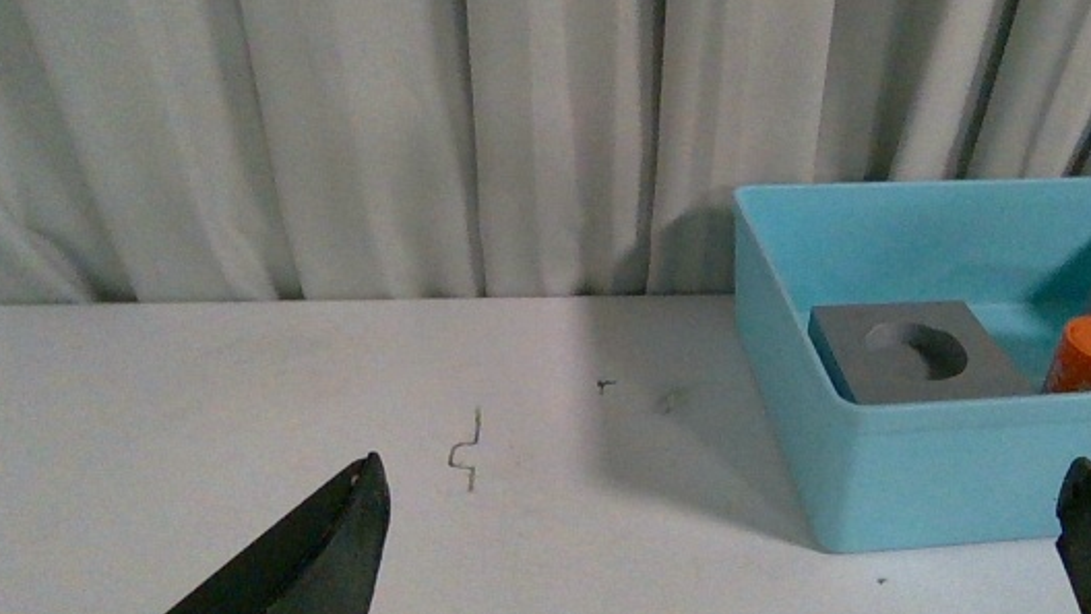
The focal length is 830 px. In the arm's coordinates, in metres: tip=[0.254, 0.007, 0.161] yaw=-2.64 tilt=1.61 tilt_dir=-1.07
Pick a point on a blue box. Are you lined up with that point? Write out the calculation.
Blue box: pixel (924, 472)
Going straight down, the gripper lands: below the picture
Gap right in the picture ~ 0.134 m
Gap up in the picture ~ 0.216 m
Picture right, in the arm's axes = (cos(yaw), sin(yaw)) = (cos(-2.64), sin(-2.64)) = (-0.877, -0.481)
Picture up, in the arm's axes = (-sin(yaw), cos(yaw)) = (0.481, -0.877)
Move = gap right * picture right + gap up * picture up = 0.134 * (-0.877, -0.481) + 0.216 * (0.481, -0.877) = (-0.014, -0.254) m
New position = tip + move = (0.254, 0.007) + (-0.014, -0.254) = (0.240, -0.247) m
Length of the move = sqrt((-0.014)**2 + (-0.254)**2) = 0.254 m
Lined up (within 0.02 m)? 0.254 >= 0.02, so no
